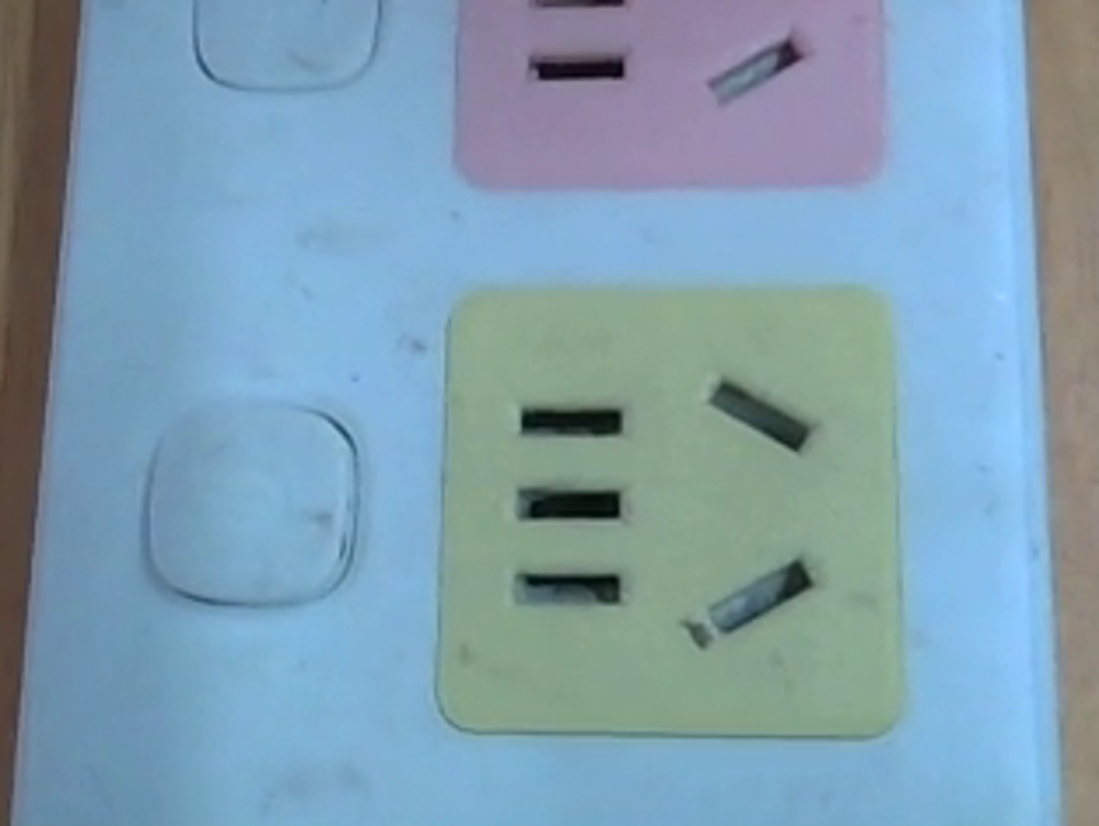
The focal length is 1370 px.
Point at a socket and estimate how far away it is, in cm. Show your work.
Pixel: (964, 453)
Endpoints: (43, 486), (1044, 486)
Size in pixels = 1044 - 43 = 1001 px
Real size ≈ 7.6 cm
Depth = focal length · real size / size in pixels = 1370 · 7.6 / 1001 = 10.4 cm
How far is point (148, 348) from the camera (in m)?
0.11
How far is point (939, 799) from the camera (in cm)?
9.7
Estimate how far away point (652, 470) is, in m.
0.10
